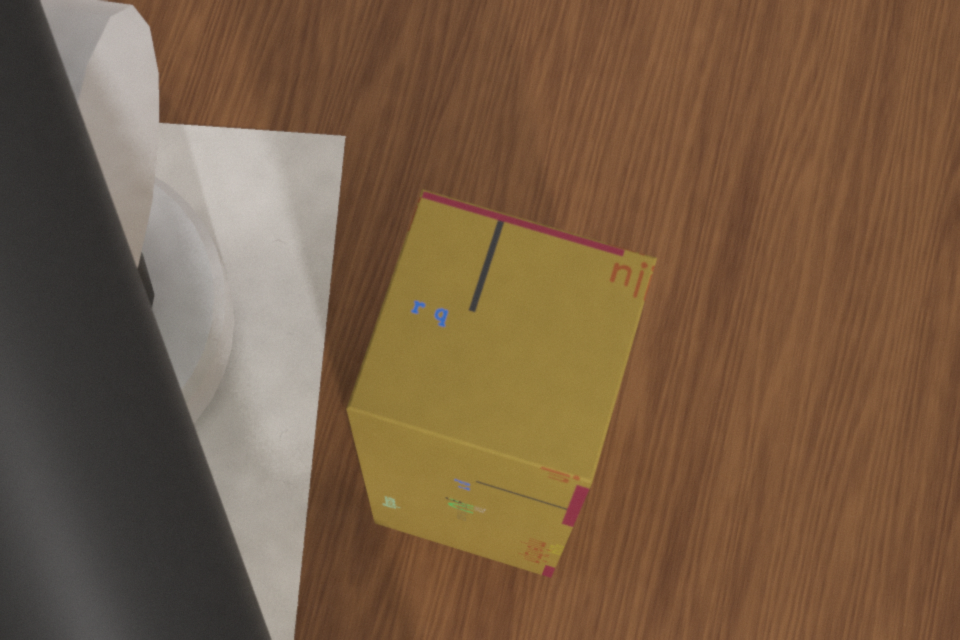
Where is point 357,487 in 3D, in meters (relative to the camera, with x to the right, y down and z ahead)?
(-0.051, 0.069, 0.640)

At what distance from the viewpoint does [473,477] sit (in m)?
0.493

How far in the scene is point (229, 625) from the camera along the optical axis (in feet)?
1.288

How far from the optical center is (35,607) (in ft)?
1.180

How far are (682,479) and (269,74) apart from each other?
0.257 metres

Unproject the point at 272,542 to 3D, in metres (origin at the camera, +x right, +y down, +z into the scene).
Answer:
(-0.085, 0.091, 0.632)

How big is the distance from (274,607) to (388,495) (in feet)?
0.299

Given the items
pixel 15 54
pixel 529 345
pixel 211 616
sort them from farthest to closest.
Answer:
pixel 529 345 → pixel 211 616 → pixel 15 54

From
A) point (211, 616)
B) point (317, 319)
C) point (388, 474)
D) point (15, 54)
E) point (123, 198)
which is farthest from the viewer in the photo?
point (317, 319)

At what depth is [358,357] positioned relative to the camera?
0.657 meters

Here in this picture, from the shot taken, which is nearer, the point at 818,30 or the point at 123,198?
the point at 123,198

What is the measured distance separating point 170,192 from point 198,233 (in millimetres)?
23

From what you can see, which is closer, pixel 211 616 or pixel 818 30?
pixel 211 616

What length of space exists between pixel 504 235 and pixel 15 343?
6.91 inches

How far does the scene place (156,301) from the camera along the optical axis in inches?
24.64

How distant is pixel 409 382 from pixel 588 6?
308mm

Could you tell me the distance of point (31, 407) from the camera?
1.132ft

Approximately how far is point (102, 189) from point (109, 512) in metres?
0.076

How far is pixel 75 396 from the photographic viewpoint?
0.351 m

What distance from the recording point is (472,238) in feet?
1.553

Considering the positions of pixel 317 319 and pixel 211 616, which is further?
pixel 317 319

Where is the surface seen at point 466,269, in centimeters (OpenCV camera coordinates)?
(-0.4, -1.5, 47.0)

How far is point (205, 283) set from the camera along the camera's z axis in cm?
62.9
